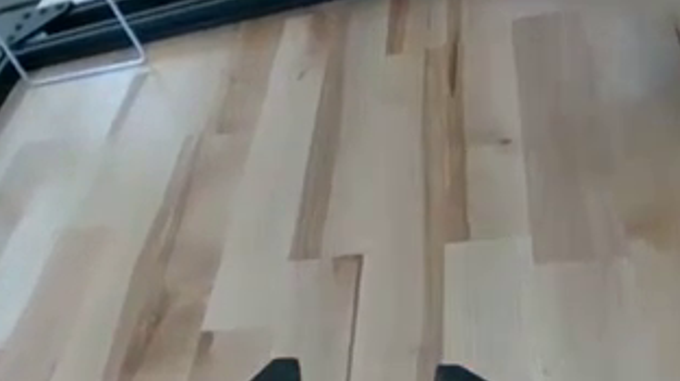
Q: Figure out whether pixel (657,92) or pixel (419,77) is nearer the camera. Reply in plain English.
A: Checking pixel (419,77) against pixel (657,92), the one with less depth is pixel (657,92).
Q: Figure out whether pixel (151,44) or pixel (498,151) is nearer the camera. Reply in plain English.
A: Checking pixel (498,151) against pixel (151,44), the one with less depth is pixel (498,151).
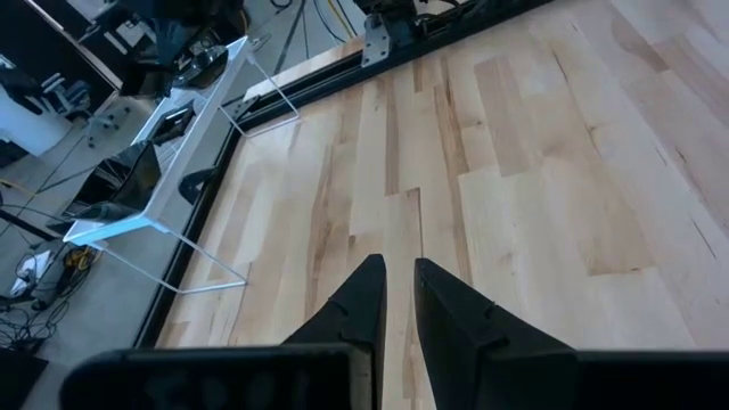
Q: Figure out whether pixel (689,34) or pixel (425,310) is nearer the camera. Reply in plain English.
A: Checking pixel (425,310) against pixel (689,34), the one with less depth is pixel (425,310).
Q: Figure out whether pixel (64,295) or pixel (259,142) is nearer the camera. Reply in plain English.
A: Checking pixel (259,142) against pixel (64,295), the one with less depth is pixel (259,142).
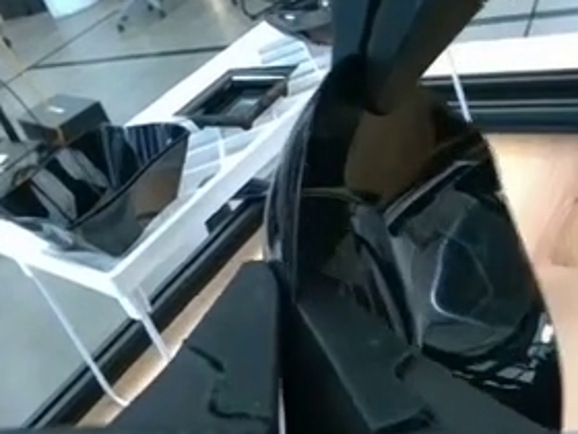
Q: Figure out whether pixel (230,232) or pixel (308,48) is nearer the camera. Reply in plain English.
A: Checking pixel (308,48) against pixel (230,232), the one with less depth is pixel (308,48).
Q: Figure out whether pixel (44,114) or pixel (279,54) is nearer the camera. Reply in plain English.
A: Checking pixel (279,54) against pixel (44,114), the one with less depth is pixel (279,54).
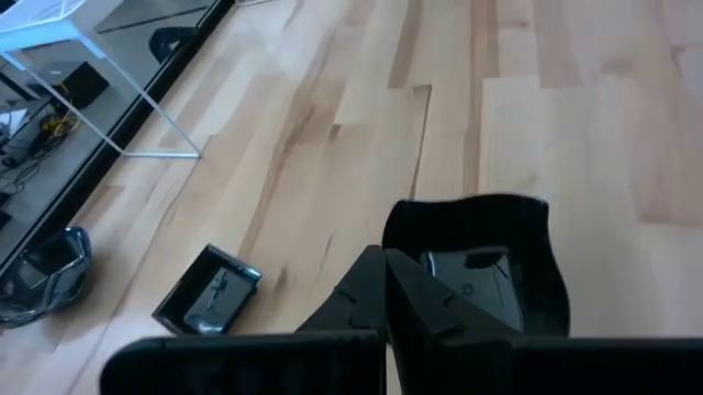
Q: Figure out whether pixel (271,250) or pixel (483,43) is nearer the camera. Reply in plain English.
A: Checking pixel (483,43) against pixel (271,250), the one with less depth is pixel (271,250).
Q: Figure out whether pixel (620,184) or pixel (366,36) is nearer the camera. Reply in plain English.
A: Checking pixel (366,36) against pixel (620,184), the one with less depth is pixel (620,184).
